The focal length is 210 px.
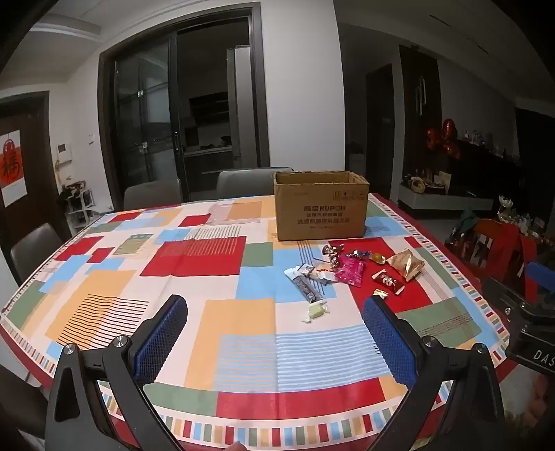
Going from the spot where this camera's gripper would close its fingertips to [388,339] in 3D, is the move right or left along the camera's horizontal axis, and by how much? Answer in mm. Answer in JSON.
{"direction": "right", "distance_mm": 50}

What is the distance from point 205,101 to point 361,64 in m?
2.79

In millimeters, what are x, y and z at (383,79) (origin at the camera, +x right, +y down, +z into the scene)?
(1583, -2279, 2190)

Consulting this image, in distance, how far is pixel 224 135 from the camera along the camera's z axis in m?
3.47

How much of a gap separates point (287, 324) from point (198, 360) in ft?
0.49

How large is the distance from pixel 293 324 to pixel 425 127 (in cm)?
294.0

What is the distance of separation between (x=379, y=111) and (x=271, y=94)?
2.26 m

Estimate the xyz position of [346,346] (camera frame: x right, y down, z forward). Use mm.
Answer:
(104, 161, 269)

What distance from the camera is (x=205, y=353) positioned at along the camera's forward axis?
26.8 cm

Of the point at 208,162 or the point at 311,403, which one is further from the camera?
the point at 208,162

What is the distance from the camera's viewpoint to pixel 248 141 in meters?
1.62

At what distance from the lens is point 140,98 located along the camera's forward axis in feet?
4.30

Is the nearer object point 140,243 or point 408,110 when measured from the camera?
point 140,243

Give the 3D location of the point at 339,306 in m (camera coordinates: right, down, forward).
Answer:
(0.111, 0.121, 0.343)

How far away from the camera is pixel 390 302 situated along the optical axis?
33.0 centimetres

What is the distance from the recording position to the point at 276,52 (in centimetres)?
114.4

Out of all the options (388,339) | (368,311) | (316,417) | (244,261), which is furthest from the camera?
(244,261)

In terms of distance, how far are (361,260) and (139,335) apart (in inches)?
18.22

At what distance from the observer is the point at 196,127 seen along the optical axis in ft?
11.26

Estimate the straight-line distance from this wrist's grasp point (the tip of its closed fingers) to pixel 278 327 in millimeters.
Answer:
212

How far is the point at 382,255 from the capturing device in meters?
0.46

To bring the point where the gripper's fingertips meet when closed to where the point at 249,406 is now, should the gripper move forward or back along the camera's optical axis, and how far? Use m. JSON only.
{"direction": "forward", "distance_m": 0.068}

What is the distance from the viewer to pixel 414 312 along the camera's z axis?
0.30 meters

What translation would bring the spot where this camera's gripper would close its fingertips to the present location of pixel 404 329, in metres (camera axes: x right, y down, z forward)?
(0.054, 0.004, -0.060)

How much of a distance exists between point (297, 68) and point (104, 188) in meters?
2.02

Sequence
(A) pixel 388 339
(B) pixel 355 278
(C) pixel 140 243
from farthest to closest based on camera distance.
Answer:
(C) pixel 140 243 → (B) pixel 355 278 → (A) pixel 388 339

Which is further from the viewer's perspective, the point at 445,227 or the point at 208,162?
the point at 208,162
